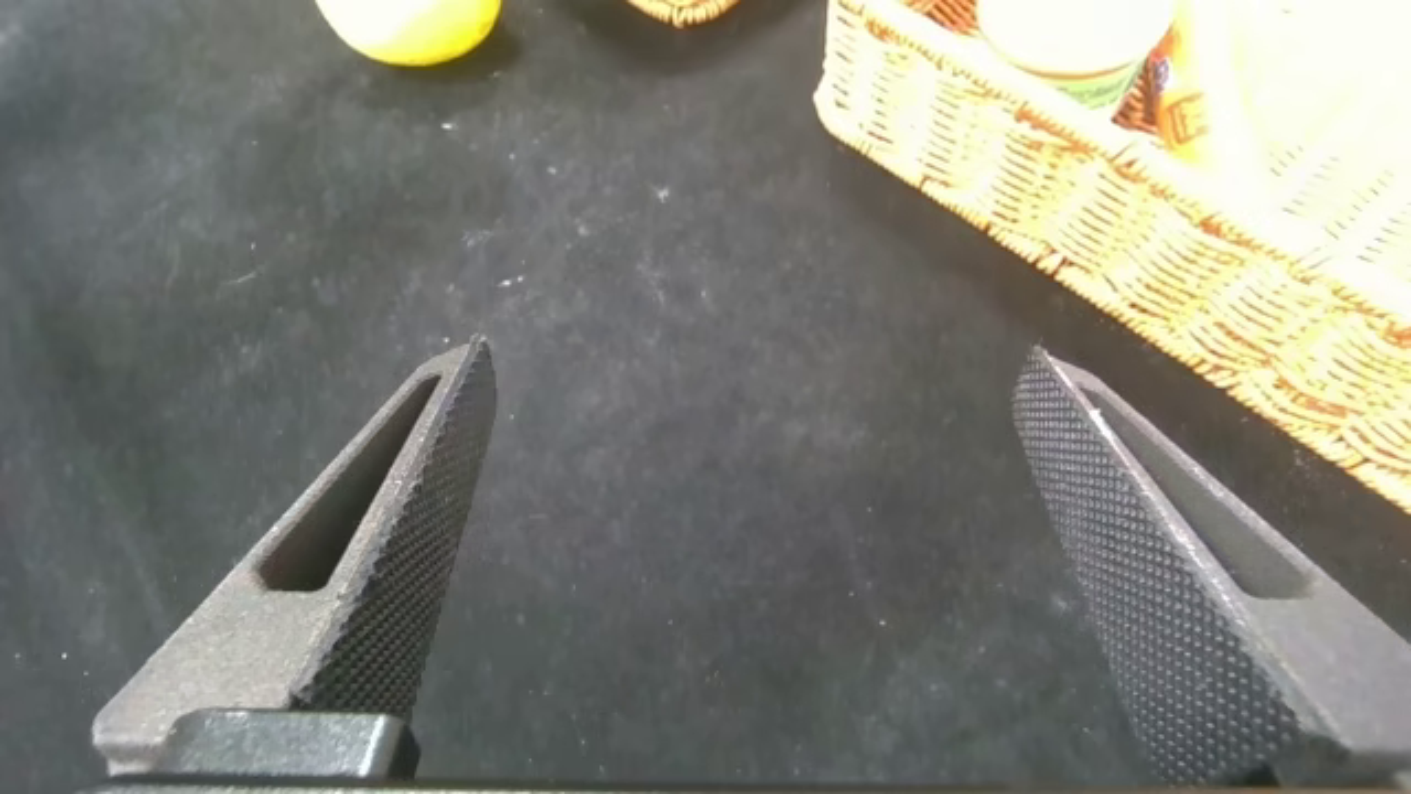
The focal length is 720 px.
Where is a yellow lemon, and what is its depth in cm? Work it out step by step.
Location: (404, 31)
Opposite edges: (336, 33), (488, 33)
Size in the image = 488 - 336 = 152 px
Real size ≈ 6.8 cm
Depth = focal length · real size / size in the image = 720 · 6.8 / 152 = 32.2 cm
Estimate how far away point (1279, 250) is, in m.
0.191
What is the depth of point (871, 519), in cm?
23.8
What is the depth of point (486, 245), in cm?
30.6
